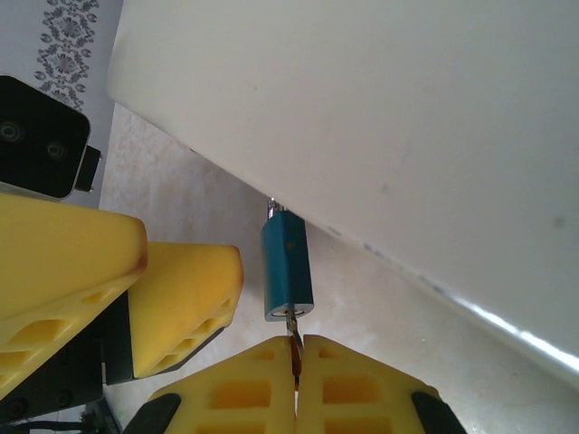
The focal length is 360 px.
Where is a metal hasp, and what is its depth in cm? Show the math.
Location: (284, 240)
Edges: (264, 260), (308, 257)
Size in pixels = √((308 − 264)² + (260 − 257)²) = 44 px
Actual size ≈ 1.3 cm
Distance = focal length × actual size ÷ size in pixels = 360 × 1.3 ÷ 44 = 10.6 cm
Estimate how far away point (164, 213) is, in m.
0.335
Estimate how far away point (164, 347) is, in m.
0.135
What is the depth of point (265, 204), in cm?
21.0
